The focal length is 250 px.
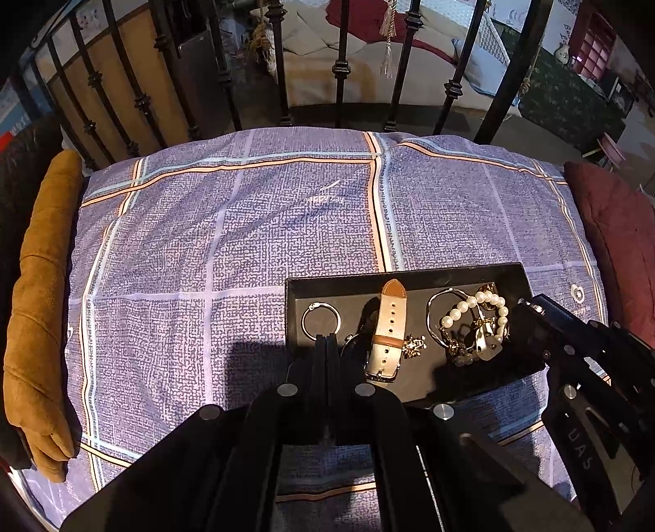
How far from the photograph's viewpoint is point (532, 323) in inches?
4.06

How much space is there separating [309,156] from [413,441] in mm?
272

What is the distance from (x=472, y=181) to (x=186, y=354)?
1.137ft

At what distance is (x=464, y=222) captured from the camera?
0.230m

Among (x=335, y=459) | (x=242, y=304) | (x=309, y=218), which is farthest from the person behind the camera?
(x=309, y=218)

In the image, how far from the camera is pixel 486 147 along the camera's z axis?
0.936 ft

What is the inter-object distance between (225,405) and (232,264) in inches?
4.53

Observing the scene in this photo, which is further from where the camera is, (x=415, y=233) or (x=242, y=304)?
(x=415, y=233)

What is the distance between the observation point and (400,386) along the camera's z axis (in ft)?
0.566

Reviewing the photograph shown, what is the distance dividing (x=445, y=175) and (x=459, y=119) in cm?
136.6

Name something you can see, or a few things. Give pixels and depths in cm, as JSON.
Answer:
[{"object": "blue-violet checked pillow", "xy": [254, 246], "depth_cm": 20.8}, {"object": "black iron bedstead", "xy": [340, 70], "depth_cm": 34.3}]

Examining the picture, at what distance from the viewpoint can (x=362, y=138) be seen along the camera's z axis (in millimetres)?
282

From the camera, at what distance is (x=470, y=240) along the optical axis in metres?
0.222

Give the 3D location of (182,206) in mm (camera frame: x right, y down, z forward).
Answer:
(-152, -72, 225)

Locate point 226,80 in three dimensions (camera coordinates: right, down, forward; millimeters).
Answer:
(-195, -376, 345)

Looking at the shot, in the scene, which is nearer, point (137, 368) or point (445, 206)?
point (137, 368)

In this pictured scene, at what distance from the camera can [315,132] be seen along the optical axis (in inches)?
11.39

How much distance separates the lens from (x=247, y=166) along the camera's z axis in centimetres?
25.0
